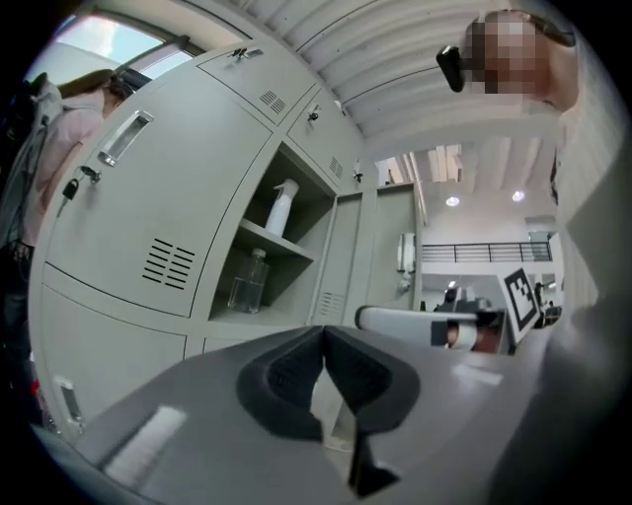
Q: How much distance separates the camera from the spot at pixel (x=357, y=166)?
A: 59.9 centimetres
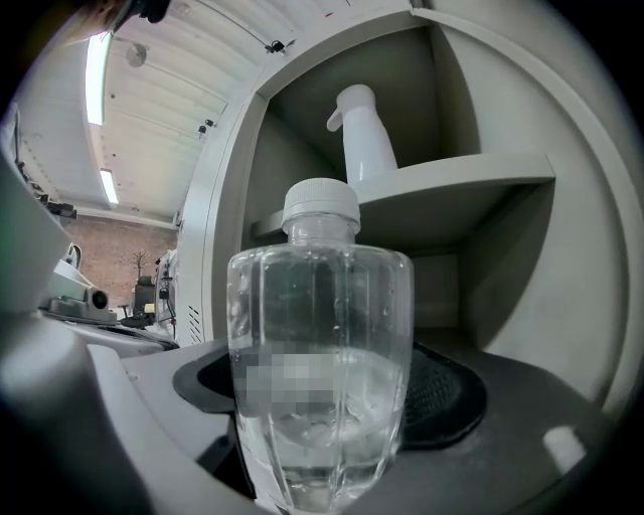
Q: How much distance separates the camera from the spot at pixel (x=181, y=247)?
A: 23.6 centimetres
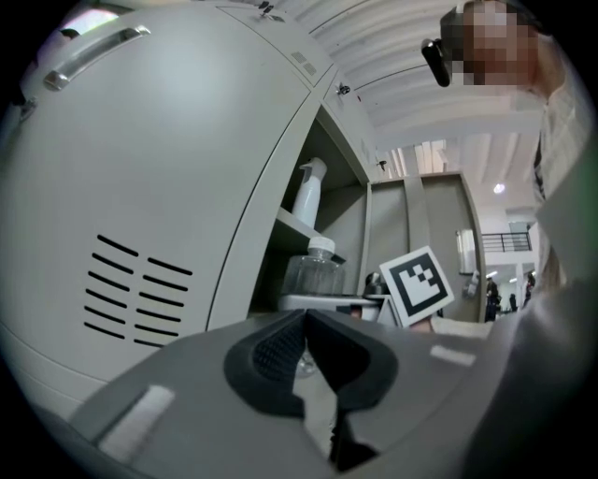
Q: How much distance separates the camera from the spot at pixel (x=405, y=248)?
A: 25.4 centimetres
